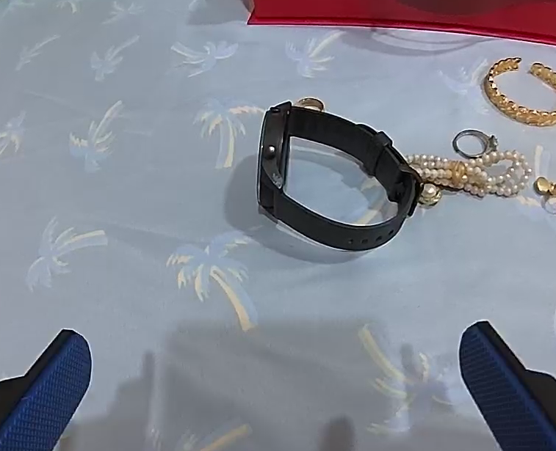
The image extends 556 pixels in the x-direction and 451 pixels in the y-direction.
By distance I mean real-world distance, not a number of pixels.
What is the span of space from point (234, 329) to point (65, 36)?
0.324 m

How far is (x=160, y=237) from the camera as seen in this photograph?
0.729ft

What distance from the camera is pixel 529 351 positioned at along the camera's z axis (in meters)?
0.166

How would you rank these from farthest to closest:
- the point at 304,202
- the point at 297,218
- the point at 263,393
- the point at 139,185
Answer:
the point at 139,185 → the point at 304,202 → the point at 297,218 → the point at 263,393

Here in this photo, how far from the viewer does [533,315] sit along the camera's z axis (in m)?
0.174

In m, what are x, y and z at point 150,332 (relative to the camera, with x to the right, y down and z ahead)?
(-0.057, 0.049, 0.195)

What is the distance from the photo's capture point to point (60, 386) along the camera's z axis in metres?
0.091

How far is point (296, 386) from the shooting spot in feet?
0.573

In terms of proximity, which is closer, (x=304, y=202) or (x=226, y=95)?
(x=304, y=202)

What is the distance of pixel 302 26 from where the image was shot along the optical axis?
30.8 centimetres

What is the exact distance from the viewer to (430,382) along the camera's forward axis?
168 mm

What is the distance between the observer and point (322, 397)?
17.1 cm

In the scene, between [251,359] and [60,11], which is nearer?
[251,359]

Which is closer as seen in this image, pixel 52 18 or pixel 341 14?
pixel 341 14

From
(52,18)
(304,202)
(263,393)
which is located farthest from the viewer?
(52,18)

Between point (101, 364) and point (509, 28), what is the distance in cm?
33.6

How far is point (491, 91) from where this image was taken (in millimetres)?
244

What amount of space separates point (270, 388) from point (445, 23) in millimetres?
272

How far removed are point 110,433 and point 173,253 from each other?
3.59 inches

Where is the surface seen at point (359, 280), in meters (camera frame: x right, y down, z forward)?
(0.036, 0.024, 0.197)

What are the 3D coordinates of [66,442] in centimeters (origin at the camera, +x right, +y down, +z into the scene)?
(-9.3, 9.8, 16.8)

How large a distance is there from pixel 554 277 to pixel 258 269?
14.0 cm

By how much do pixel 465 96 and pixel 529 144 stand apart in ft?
0.165
